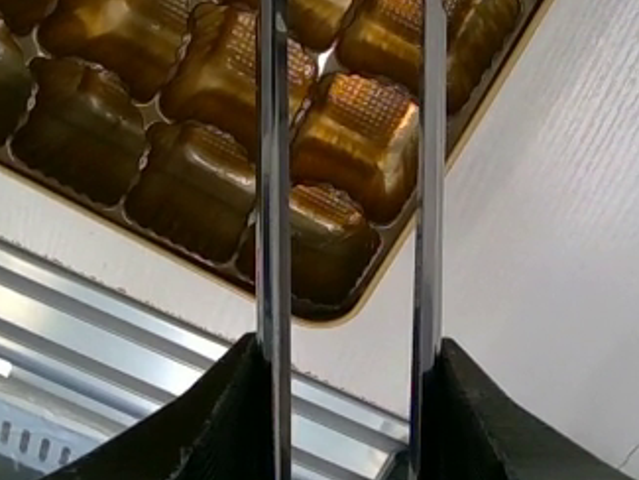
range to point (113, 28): 274 mm.
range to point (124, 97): 275 mm.
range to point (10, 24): 251 mm.
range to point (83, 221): 341 mm.
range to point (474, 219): 302 mm.
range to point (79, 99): 279 mm.
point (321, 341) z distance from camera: 343 mm.
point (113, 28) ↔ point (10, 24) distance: 35 mm.
